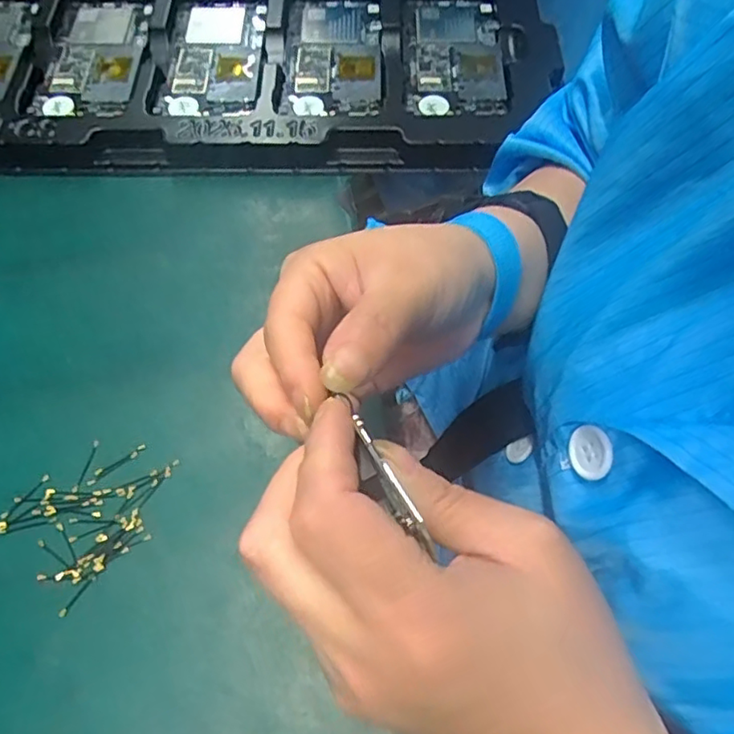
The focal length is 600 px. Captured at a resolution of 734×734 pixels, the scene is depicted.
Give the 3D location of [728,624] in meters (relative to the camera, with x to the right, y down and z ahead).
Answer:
(0.100, 0.071, 0.165)

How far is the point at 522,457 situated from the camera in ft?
1.076

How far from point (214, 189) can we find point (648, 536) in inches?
12.49

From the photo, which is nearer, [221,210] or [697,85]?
[697,85]

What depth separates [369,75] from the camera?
409 millimetres

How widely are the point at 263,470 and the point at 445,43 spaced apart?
12.88 inches

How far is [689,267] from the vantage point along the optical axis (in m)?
0.205

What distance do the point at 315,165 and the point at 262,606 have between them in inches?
10.42

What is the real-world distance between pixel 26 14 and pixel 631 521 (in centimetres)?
51.2

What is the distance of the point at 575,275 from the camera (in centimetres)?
24.9

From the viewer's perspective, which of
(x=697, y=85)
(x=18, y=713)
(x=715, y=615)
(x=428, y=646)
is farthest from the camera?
(x=18, y=713)

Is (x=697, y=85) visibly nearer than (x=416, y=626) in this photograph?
No

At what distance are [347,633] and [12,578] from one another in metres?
0.215

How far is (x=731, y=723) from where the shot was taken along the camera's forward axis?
0.552 feet

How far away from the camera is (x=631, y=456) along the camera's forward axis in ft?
0.669

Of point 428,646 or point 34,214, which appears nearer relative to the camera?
point 428,646

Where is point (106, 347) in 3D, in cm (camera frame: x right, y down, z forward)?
(-14.9, -1.1, 33.9)

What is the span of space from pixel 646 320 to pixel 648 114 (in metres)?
0.072

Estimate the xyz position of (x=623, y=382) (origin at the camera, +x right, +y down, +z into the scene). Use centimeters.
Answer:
(9.2, 0.6, 21.5)

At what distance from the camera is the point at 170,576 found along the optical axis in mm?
278

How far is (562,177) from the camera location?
31.7 cm

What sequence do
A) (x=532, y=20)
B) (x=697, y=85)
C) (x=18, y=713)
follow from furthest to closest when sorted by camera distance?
(x=532, y=20)
(x=18, y=713)
(x=697, y=85)

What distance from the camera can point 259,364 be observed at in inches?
7.98
